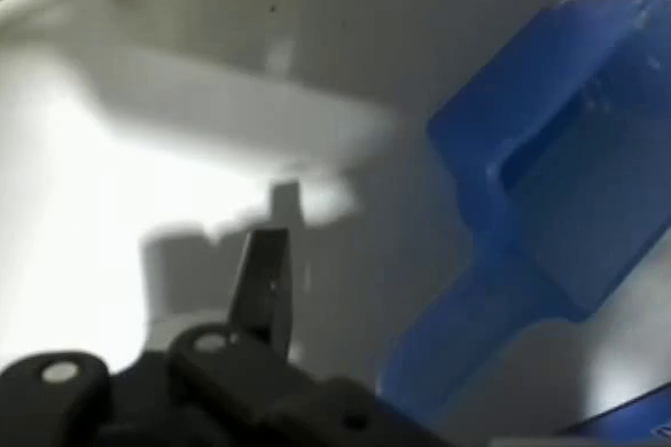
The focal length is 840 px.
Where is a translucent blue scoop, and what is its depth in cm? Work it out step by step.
Pixel: (599, 136)
Edges: (452, 97), (628, 273)
Size in the image = √((628 - 452)² + (273 - 97)²) = 249 px
True size ≈ 6.8 cm
Distance = focal length × true size / size in the image = 840 × 6.8 / 249 = 22.9 cm
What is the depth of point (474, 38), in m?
0.24
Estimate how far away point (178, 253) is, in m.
0.20
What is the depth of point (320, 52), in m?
0.21
